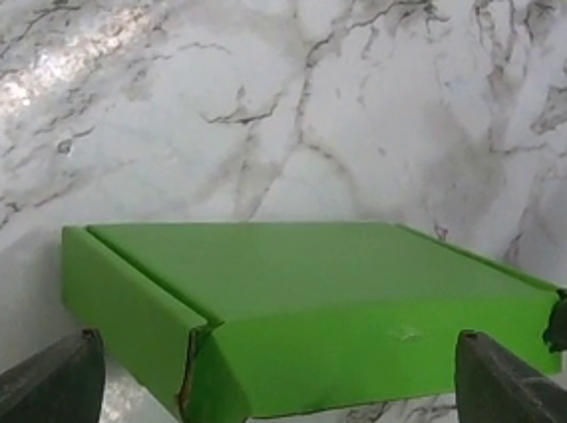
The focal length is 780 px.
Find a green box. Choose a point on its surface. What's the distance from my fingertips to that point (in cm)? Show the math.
Where the fingertips would meet: pixel (276, 350), depth ≈ 14.9 cm
Green box: pixel (239, 320), depth ≈ 16.0 cm
Forward = object depth - fingertip depth = 16.0 - 14.9 = 1.1 cm
Right of the fingertips ≈ -0.8 cm
Down from the fingertips ≈ -0.5 cm
Total distance = √(forward² + right² + down²) = √(1.1² + (-0.8)² + (-0.5)²) = 1.4 cm
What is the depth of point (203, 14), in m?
0.266
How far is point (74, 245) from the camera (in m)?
0.217
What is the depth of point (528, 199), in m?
0.352
